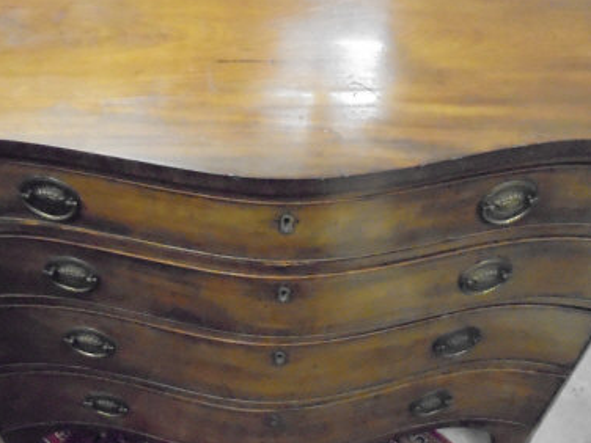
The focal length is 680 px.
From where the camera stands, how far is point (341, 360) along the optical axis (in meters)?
1.20

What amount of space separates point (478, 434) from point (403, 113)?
1115mm

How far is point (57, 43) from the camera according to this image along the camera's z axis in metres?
1.00

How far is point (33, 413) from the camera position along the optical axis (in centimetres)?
140

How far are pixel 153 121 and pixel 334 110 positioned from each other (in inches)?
9.7

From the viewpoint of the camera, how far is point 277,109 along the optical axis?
3.04 ft

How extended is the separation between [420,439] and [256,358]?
2.44 ft

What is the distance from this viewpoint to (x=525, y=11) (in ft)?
3.68

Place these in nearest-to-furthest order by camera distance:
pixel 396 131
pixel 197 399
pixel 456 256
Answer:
pixel 396 131 < pixel 456 256 < pixel 197 399

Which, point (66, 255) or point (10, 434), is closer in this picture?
point (66, 255)

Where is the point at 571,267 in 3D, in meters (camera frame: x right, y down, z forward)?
(0.45, 0.08, 1.15)

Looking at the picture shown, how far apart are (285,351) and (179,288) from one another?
219 millimetres

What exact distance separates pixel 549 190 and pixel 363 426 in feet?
2.11

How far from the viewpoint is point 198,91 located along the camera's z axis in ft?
3.10

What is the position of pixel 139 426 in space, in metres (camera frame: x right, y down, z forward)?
(-0.32, 0.42, 1.40)

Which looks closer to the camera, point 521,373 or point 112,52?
point 112,52

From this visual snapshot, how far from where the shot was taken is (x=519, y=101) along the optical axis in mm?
961

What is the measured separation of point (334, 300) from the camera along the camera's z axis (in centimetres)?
108

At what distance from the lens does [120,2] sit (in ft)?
3.55

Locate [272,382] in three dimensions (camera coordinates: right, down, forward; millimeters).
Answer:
(-41, 284, 1220)

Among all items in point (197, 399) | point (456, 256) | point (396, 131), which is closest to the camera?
point (396, 131)

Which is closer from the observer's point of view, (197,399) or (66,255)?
(66,255)

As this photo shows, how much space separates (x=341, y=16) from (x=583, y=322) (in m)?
0.69
